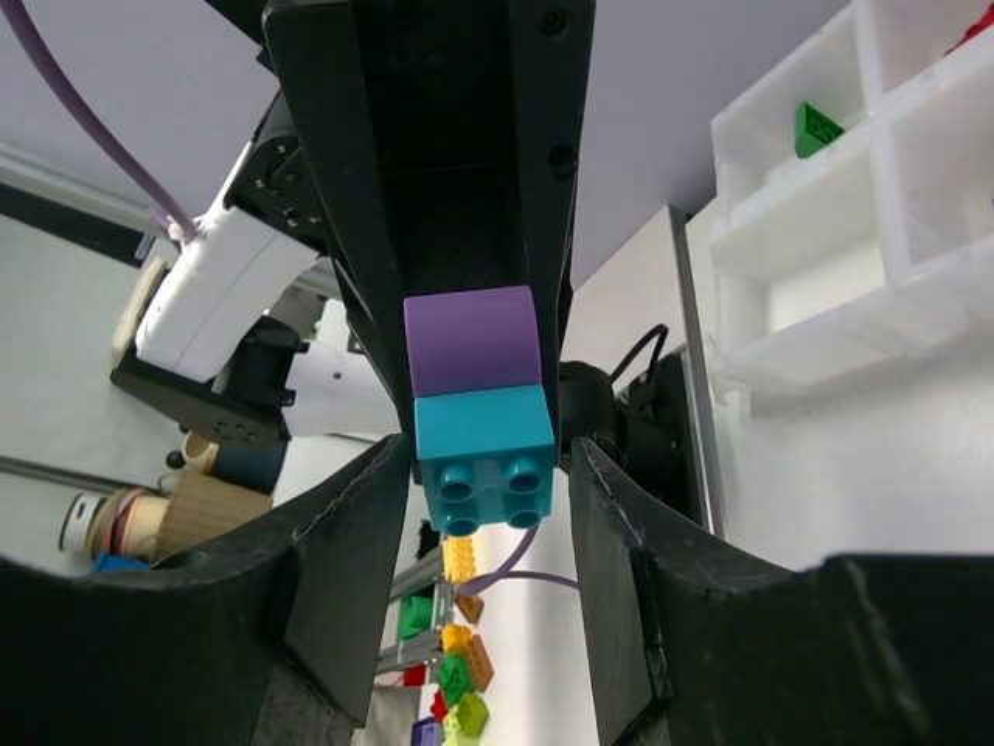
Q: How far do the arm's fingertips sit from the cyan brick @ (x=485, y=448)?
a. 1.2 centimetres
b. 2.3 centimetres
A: a
